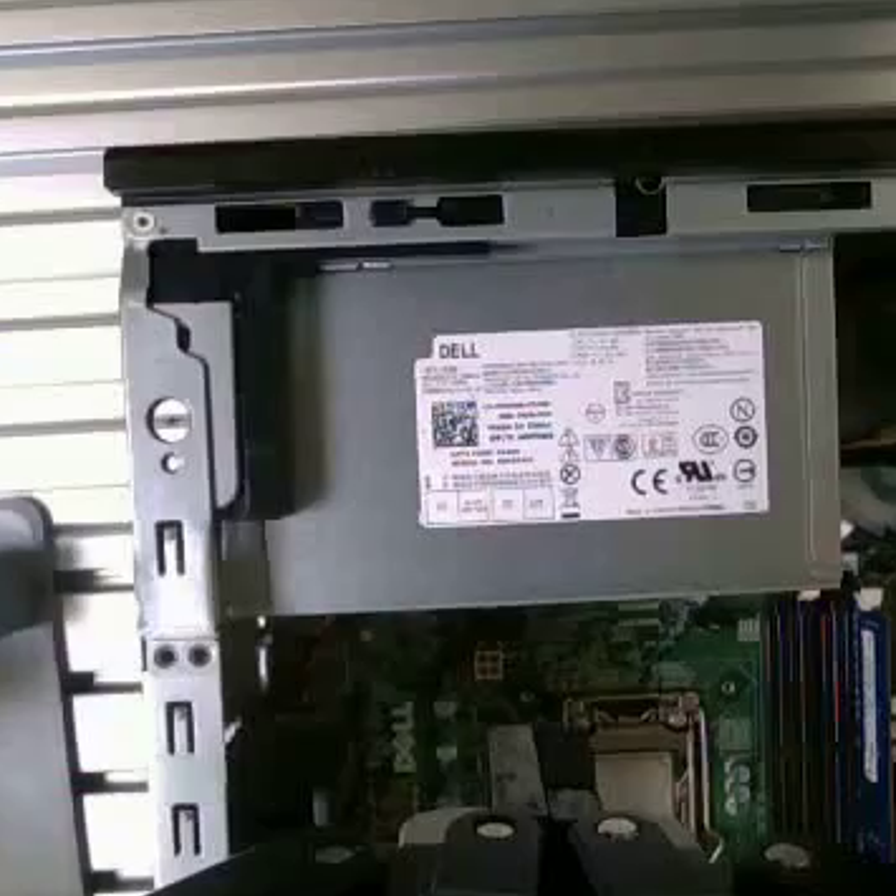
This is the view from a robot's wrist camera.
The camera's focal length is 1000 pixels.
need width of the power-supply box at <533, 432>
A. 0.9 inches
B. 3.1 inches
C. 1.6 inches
B. 3.1 inches
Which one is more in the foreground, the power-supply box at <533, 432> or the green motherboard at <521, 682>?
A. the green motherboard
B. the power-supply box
B. the power-supply box
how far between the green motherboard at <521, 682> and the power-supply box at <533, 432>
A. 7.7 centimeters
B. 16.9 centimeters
B. 16.9 centimeters
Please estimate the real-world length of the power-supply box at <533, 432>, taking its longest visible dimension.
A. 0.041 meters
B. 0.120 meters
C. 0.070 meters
B. 0.120 meters
